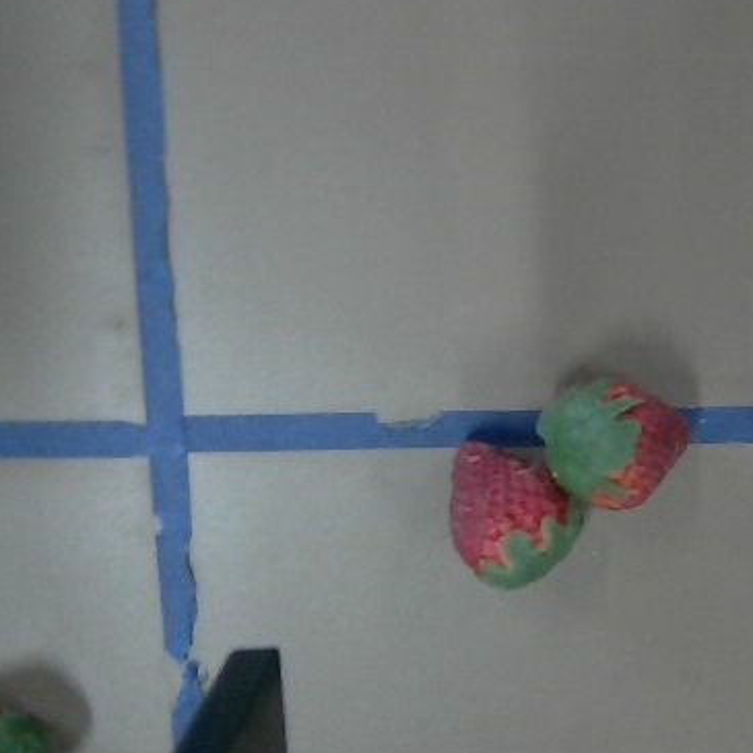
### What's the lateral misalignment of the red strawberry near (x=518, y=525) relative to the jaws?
0.8 centimetres left.

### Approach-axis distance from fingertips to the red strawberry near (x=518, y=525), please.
6.0 centimetres.

